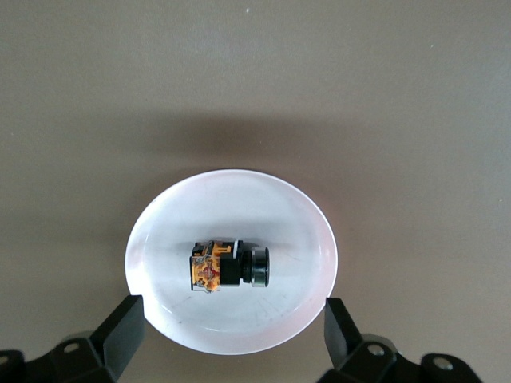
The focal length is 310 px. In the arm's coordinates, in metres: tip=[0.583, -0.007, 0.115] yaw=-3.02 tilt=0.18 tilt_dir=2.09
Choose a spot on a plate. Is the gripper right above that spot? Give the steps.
Plate: pixel (303, 232)
Going straight down, the gripper lands at: (234, 223)
Error right in the picture: about 0.061 m
Error up in the picture: about -0.010 m
Picture right, in the arm's axes = (cos(yaw), sin(yaw)) = (cos(-3.02), sin(-3.02)) = (-0.993, -0.121)
Picture up, in the arm's axes = (-sin(yaw), cos(yaw)) = (0.121, -0.993)
Move = error right * picture right + error up * picture up = 0.061 * (-0.993, -0.121) + (-0.010) * (0.121, -0.993) = (-0.062, 0.003) m
Target = tip + move = (0.583, -0.007) + (-0.062, 0.003) = (0.521, -0.004) m
Distance to move = sqrt((-0.062)^2 + 0.003^2) = 0.062 m
Lined up (within 0.02 m)? 0.062 >= 0.02, so no
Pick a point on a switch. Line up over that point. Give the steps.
Switch: pixel (227, 265)
Going straight down, the gripper lands at: (234, 223)
Error right in the picture: about -0.008 m
Error up in the picture: about -0.025 m
Picture right, in the arm's axes = (cos(yaw), sin(yaw)) = (cos(-3.02), sin(-3.02)) = (-0.993, -0.121)
Picture up, in the arm's axes = (-sin(yaw), cos(yaw)) = (0.121, -0.993)
Move = error right * picture right + error up * picture up = -0.008 * (-0.993, -0.121) + (-0.025) * (0.121, -0.993) = (0.005, 0.026) m
Target = tip + move = (0.583, -0.007) + (0.005, 0.026) = (0.588, 0.019) m
Distance to move = sqrt(0.005^2 + 0.026^2) = 0.026 m
Lined up before the move (within 0.02 m)? 0.026 >= 0.02, so no
